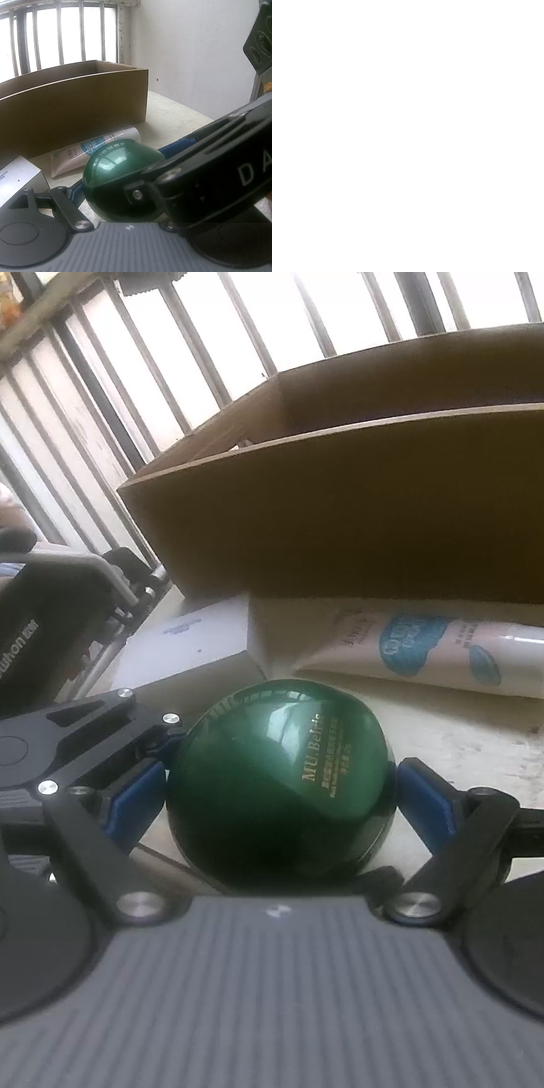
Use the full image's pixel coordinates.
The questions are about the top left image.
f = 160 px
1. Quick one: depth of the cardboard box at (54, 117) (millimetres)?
~273 millimetres
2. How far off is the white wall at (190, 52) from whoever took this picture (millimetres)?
~667 millimetres
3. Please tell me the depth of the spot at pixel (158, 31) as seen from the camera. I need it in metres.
~0.763 metres
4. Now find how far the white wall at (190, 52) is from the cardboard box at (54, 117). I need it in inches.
~27.8 inches
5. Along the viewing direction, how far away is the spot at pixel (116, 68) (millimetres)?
~446 millimetres
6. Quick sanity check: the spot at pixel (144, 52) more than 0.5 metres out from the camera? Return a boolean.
True
